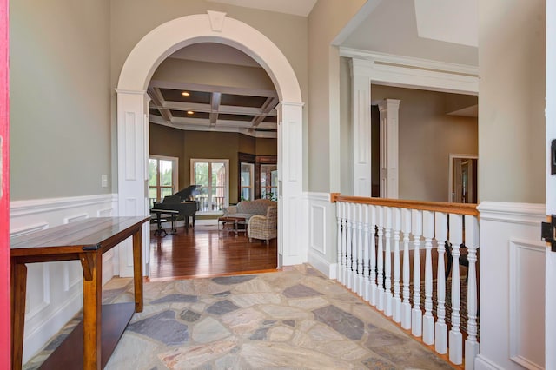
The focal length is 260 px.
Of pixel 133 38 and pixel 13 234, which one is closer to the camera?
pixel 13 234

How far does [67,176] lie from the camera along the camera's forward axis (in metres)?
2.14

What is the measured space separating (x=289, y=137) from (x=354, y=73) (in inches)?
52.6

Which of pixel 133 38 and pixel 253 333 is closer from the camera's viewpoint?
pixel 253 333

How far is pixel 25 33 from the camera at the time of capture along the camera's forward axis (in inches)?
64.3

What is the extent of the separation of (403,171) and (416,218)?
398cm

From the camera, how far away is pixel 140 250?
7.57 ft

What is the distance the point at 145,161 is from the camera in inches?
125

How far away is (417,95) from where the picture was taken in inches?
220

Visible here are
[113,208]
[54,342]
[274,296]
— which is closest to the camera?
[54,342]

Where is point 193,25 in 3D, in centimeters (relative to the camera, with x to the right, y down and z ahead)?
(-106, -199, 324)

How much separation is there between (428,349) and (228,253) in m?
3.51

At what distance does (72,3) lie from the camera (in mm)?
2229

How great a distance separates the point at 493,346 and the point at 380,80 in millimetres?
3554

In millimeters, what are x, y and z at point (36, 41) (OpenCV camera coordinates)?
(-1613, -959, 1732)

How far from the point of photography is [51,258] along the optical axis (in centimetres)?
131

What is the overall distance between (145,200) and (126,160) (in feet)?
1.72

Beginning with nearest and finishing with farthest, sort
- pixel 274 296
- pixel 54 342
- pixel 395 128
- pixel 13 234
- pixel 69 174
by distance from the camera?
pixel 13 234, pixel 54 342, pixel 69 174, pixel 274 296, pixel 395 128

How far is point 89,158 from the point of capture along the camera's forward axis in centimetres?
255

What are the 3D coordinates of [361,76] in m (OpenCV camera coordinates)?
(1.20, -1.55, 3.72)

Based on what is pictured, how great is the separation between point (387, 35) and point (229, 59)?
237 cm

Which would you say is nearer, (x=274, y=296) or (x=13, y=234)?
(x=13, y=234)

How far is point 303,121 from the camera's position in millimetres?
3635
